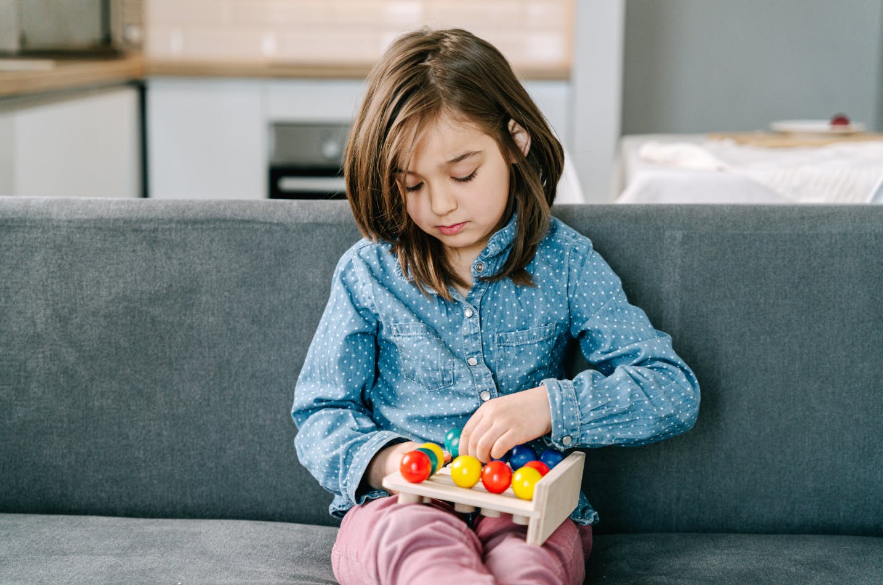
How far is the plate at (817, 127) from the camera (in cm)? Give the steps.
Endpoints: (769, 126), (865, 126)
Physical size ≈ 30.3 cm
Size in pixels = 865 - 769 = 96 px
Focal length ≈ 910 px
Depth = focal length × physical size / size in pixels = 910 × 30.3 / 96 = 287.2 cm
